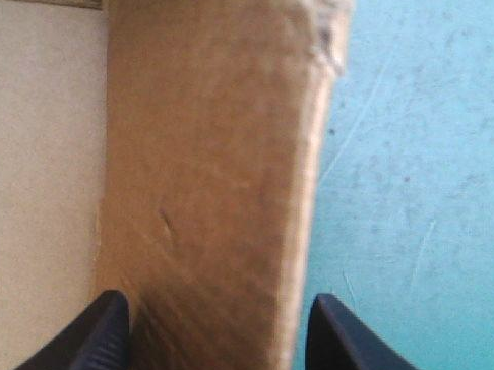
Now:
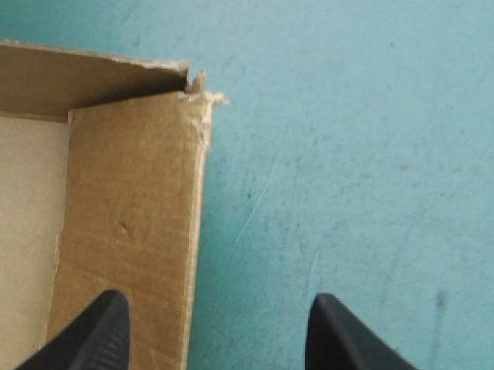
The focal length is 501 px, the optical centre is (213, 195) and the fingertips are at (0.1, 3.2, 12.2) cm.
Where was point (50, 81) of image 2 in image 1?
out of view
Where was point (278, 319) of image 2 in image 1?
[363, 319]
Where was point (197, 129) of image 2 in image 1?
[313, 19]
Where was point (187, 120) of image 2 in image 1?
out of view
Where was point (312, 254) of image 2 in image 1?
[424, 225]
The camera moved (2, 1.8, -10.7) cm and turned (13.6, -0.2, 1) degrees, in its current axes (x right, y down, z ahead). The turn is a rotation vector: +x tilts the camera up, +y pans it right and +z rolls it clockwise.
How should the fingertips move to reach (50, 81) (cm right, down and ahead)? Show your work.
Same point in image 1: out of view, so can't triangulate
Depth ≈ 20.8 cm
Right of the camera = (x - centre x) * depth / focal length = (50 - 213) * 20.8 / 501 = -6.8 cm
Down from the camera = (y - centre y) * depth / focal length = (81 - 195) * 20.8 / 501 = -4.7 cm
From the fingertips = (right, down, depth) - fingertips = (-6.8, -4.7, 20.8) - (0.1, 3.2, 12.2) = (-6.9, -7.9, 8.6) cm
If I closed now, would that point be between the fingertips? no
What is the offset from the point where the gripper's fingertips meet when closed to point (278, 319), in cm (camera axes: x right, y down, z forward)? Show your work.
Same point in image 1: (363, 319)
Lens distortion: small
With the camera's turn undone = (363, 319) rotated by (-13.6, 0.2, -1) degrees = (383, 453)
Parallax in y = 453 - 319 = 134 px
Pixels from centre = 453 - 195 = 258 px
Depth = (focal length * move down - pixels from centre * move ahead) / parallax = (501 * 1.8 - 258 * (-10.7)) / 134 = (901.8 - (-2760.6)) / 134 = 3662.4 / 134 = 27.3 cm
Right of the camera = (x - centre x) * depth / focal length = (278 - 213) * 27.3 / 501 = 3.5 cm
Down from the camera = (y - centre y) * depth / focal length = (319 - 195) * 27.3 / 501 = 6.8 cm
From the fingertips = (right, down, depth) - fingertips = (3.5, 6.8, 27.3) - (0.1, 3.2, 12.2) = (3.4, 3.6, 15.1) cm
If I closed now, would that point be between the fingertips? no
